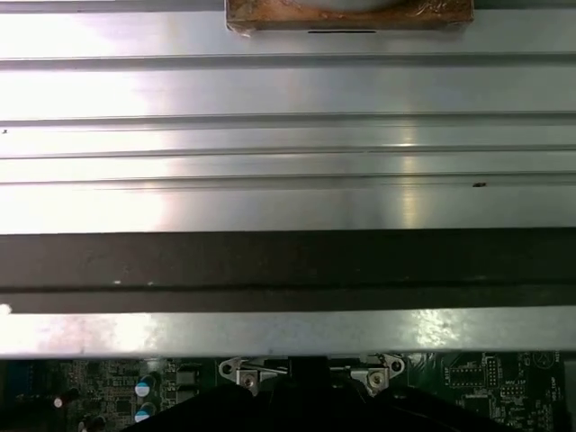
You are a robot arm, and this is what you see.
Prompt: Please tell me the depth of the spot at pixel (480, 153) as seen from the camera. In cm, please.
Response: ~23.6 cm.

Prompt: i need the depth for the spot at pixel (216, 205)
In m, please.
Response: ~0.236 m.

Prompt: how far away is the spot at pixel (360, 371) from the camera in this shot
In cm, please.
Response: ~19.3 cm.

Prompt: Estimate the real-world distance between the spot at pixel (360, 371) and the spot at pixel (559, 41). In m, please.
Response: ~0.247 m.

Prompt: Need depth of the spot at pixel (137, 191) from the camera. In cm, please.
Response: ~23.5 cm.

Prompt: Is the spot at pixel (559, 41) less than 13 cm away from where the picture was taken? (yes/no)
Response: No.

